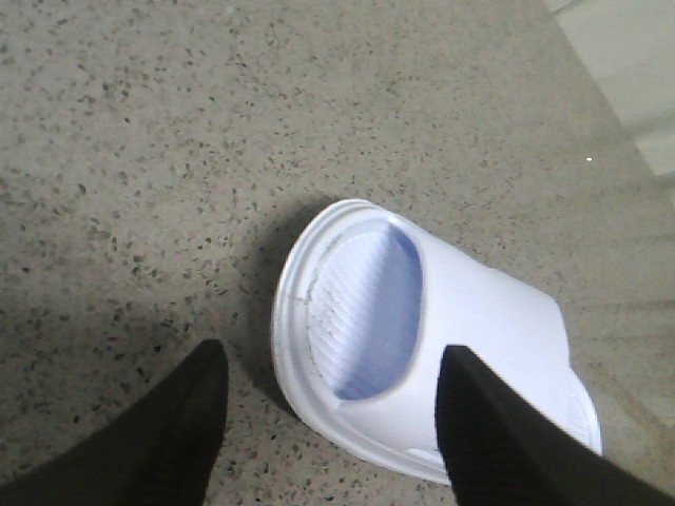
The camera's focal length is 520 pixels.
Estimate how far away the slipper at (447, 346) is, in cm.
21.4
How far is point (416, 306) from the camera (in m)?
0.20
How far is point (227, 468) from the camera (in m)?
0.17
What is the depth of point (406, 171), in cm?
26.6
